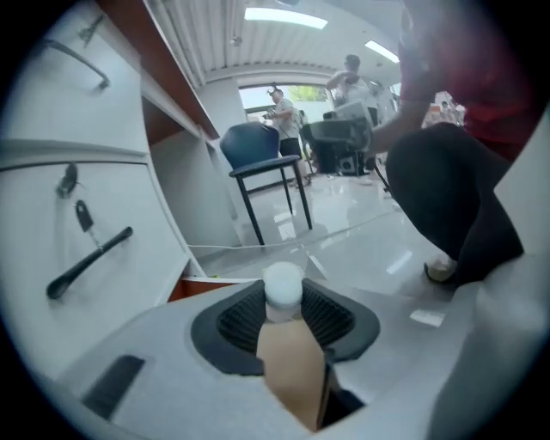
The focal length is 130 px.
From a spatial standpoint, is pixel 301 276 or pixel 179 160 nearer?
pixel 301 276

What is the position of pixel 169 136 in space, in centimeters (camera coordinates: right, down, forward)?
(-58.0, -44.0, 50.5)

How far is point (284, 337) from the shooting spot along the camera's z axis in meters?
0.256

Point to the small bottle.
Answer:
(288,364)

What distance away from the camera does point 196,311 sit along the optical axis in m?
0.050

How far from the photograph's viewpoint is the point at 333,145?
0.630 feet

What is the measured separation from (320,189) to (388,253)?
134.4cm

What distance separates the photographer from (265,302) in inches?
3.66

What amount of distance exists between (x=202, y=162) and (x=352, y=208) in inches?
40.39

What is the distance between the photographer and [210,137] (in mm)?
738

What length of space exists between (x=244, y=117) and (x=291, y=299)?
10.306 feet

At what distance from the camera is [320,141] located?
156 millimetres

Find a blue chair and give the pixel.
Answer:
(258, 158)

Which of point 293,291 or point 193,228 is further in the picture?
point 193,228

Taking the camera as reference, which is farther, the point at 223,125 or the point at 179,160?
the point at 223,125

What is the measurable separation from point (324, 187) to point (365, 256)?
1.372 meters

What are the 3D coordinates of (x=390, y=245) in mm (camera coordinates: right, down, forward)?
(483, 117, 451)

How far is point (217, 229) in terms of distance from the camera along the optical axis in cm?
75.3

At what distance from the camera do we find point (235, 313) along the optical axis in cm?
6.2
